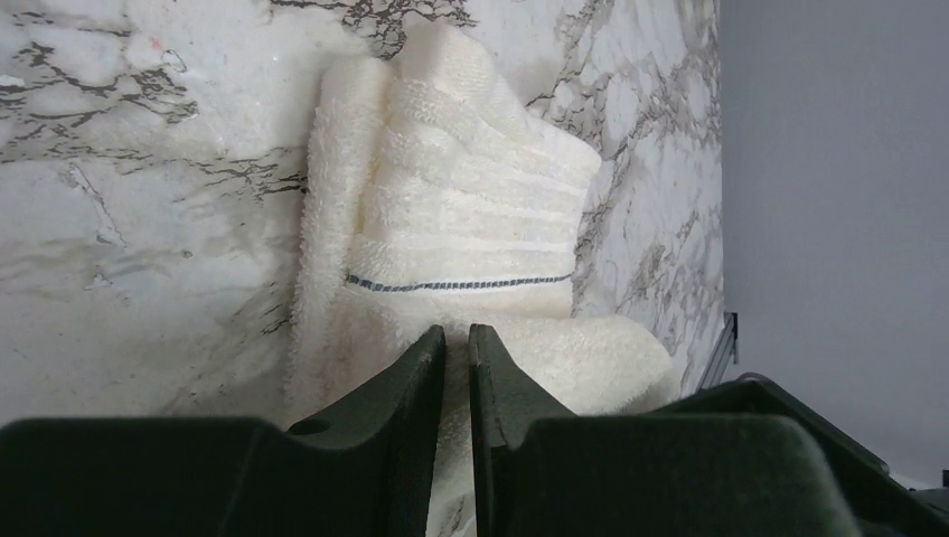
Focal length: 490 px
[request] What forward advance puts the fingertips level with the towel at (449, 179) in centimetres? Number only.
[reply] 3.9
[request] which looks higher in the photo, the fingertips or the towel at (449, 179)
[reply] the towel at (449, 179)
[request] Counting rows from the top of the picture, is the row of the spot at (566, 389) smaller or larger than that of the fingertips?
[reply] larger
